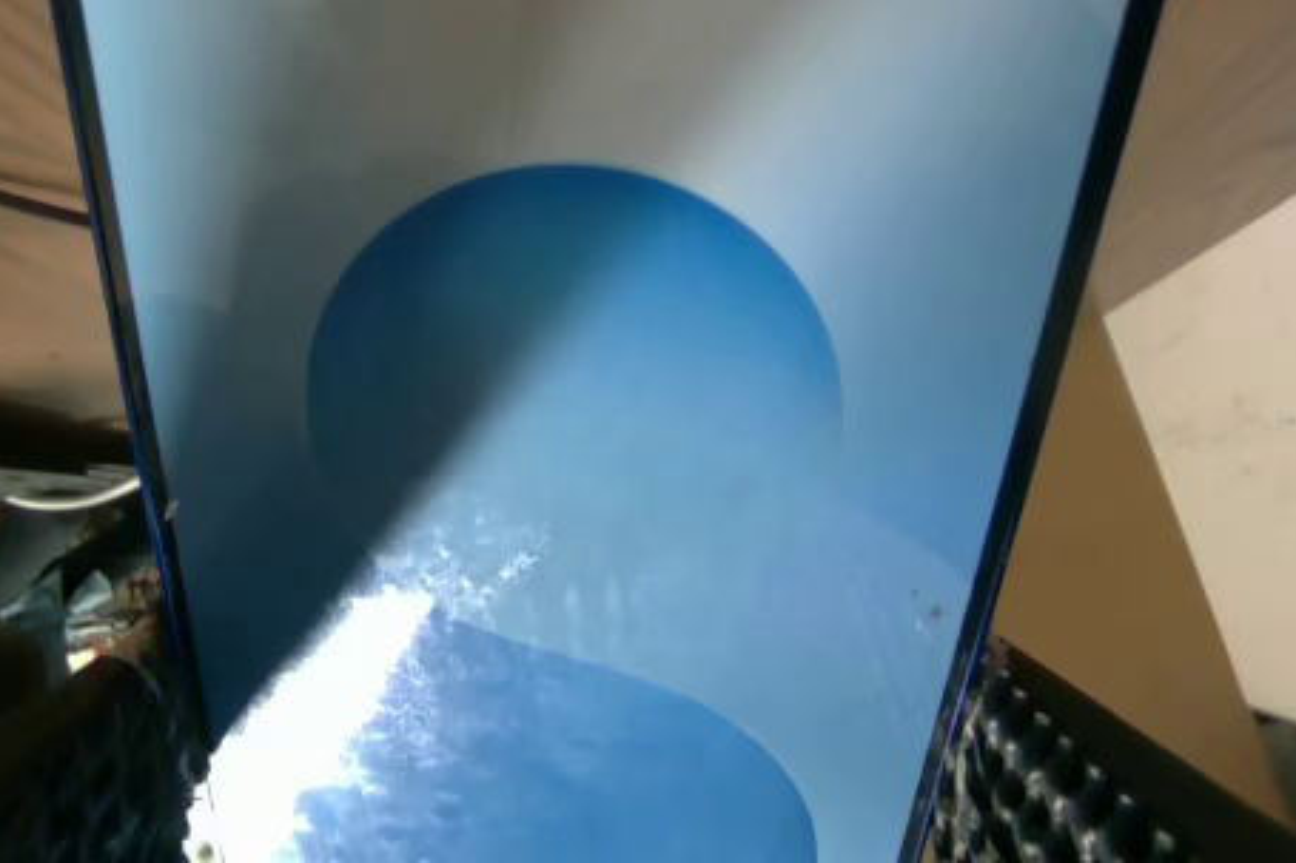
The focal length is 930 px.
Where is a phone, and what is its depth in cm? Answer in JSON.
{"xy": [602, 135], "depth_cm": 6.9}
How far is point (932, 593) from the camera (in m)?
0.08
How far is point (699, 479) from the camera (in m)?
0.08
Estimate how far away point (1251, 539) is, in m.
0.71
